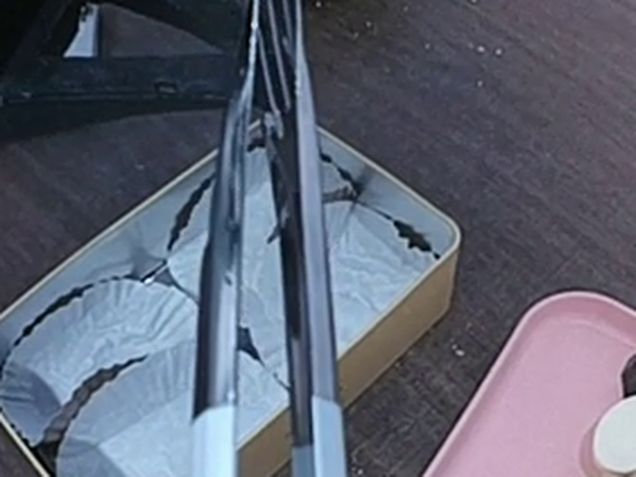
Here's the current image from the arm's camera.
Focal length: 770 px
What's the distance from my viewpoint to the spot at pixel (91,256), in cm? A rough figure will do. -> 33cm, roughly.
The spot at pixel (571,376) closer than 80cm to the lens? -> Yep.
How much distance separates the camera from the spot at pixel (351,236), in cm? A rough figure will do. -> 36cm or so.
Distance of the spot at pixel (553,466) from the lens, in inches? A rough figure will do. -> I'd estimate 12in.
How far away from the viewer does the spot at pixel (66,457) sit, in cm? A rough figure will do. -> Roughly 30cm from the viewpoint.
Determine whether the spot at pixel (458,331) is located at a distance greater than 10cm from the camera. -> Yep.
